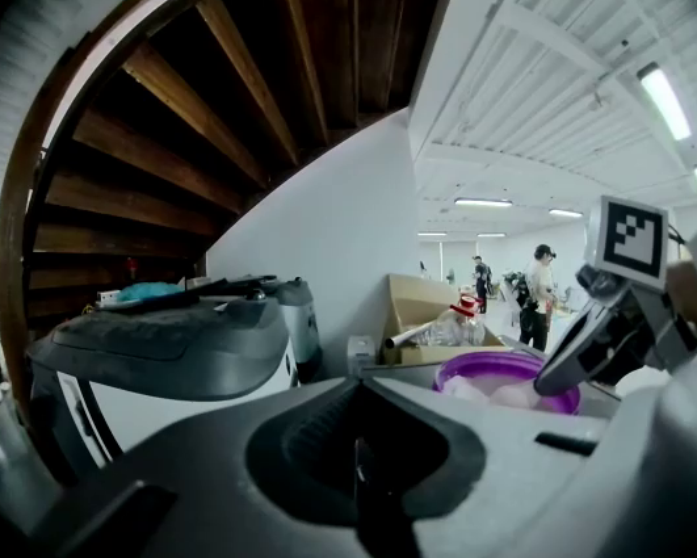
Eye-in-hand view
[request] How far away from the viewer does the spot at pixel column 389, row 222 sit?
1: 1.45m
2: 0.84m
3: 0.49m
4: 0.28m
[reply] 1
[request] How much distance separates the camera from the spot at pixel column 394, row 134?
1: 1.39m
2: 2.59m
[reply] 1
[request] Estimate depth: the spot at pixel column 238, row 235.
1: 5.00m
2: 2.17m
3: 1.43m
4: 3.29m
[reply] 3
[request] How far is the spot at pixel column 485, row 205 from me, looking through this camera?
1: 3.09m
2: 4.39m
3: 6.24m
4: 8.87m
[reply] 1
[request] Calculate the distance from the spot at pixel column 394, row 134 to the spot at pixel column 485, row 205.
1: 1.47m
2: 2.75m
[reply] 2
